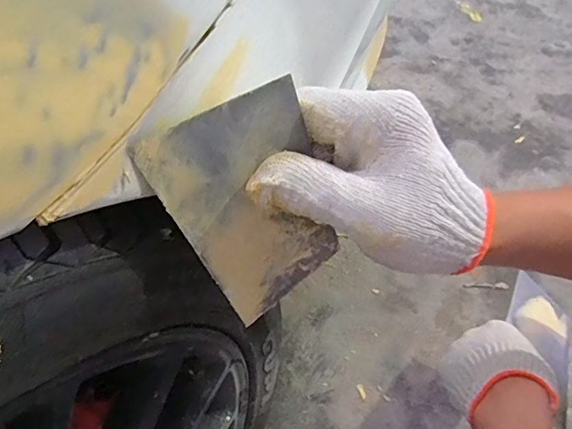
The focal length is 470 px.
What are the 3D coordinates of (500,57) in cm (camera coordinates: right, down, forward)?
(62.9, -46.0, 137.1)

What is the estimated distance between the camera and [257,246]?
0.244 m

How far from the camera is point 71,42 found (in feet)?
0.460

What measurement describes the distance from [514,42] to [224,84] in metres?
1.450

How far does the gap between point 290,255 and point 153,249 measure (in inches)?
3.14

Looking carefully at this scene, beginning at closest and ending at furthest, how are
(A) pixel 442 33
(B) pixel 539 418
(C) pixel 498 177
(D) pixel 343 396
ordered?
(B) pixel 539 418 → (D) pixel 343 396 → (C) pixel 498 177 → (A) pixel 442 33

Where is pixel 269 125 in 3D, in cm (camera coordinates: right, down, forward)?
(-0.7, -4.0, 20.9)

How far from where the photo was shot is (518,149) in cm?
110.9

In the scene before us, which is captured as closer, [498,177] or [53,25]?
[53,25]

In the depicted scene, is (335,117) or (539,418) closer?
(335,117)

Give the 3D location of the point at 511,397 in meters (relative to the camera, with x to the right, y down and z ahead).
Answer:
(0.180, 0.146, 0.373)

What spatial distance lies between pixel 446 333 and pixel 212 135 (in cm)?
71.8

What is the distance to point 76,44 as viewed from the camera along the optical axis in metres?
0.142

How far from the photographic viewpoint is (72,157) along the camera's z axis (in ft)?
0.497

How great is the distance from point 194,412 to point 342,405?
0.411 m

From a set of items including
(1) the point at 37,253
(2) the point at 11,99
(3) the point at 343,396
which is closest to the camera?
(2) the point at 11,99

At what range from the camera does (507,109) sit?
47.29 inches

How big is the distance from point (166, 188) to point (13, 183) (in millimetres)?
64

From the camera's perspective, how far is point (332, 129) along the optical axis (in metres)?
0.218

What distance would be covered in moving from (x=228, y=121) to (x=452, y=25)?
150.9cm

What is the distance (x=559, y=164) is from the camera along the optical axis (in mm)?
1077

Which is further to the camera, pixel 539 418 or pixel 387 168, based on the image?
pixel 539 418

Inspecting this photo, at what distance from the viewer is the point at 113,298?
0.678 ft
